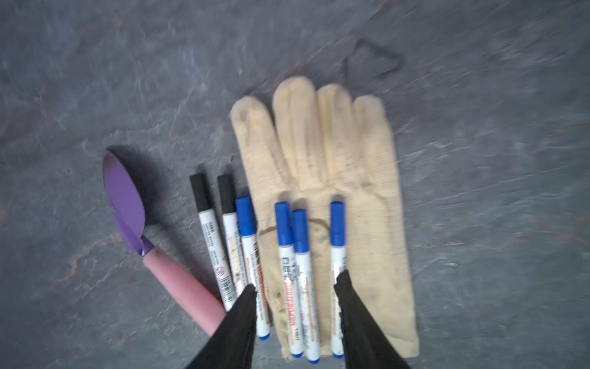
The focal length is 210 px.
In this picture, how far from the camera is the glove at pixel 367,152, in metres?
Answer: Approximately 0.168 m.
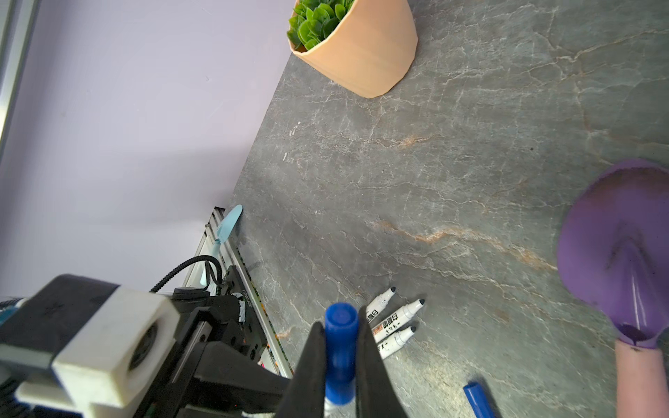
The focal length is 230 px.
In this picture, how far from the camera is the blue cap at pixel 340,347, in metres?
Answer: Approximately 0.082 m.
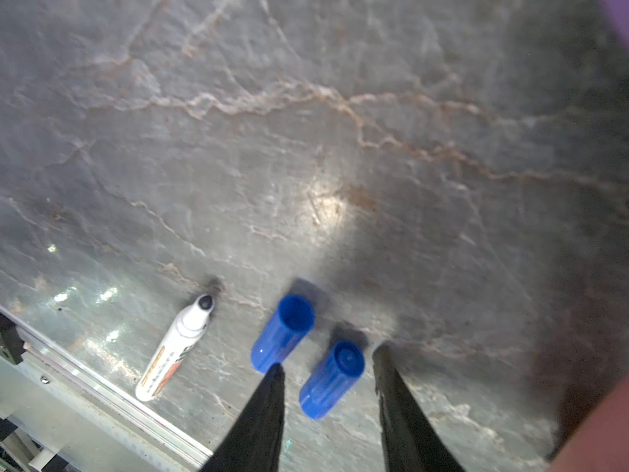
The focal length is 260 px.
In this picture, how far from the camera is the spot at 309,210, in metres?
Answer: Approximately 0.078 m.
